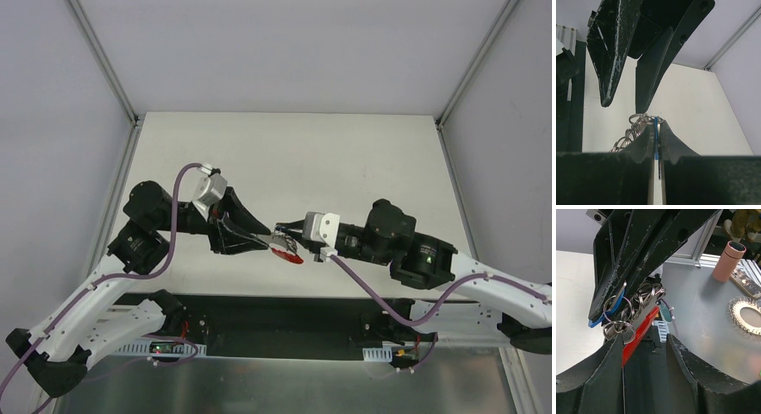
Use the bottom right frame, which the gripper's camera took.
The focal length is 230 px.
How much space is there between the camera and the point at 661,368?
549 millimetres

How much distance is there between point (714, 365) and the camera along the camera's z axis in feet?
1.970

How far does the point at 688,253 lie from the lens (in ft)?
2.893

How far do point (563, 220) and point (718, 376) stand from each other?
30.32 inches

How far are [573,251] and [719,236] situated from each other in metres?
2.139

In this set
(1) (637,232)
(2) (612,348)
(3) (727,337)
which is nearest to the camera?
(2) (612,348)

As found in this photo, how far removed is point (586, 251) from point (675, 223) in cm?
72.0

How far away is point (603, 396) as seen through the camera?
8.5 centimetres

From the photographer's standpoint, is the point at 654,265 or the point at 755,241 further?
the point at 755,241

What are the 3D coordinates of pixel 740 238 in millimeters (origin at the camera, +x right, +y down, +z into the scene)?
(855, -760, 2424)

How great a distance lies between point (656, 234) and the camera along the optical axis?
0.509ft

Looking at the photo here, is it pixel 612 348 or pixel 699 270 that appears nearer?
pixel 612 348

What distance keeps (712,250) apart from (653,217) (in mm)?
2481

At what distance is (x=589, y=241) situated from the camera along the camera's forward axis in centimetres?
77.8

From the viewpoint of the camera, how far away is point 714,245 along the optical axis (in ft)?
8.422

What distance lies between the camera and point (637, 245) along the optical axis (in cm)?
15.1

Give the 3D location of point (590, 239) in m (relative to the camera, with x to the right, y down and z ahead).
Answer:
(-0.234, -0.246, 0.771)

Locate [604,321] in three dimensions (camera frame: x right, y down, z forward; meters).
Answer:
(-0.038, 0.007, 0.158)

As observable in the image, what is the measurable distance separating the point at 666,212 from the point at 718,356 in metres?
0.531

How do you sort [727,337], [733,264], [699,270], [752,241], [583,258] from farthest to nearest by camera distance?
[752,241] > [699,270] > [733,264] > [583,258] > [727,337]

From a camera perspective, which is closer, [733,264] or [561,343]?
[561,343]

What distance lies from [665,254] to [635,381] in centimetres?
40.7

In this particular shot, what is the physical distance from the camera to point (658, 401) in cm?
49.3
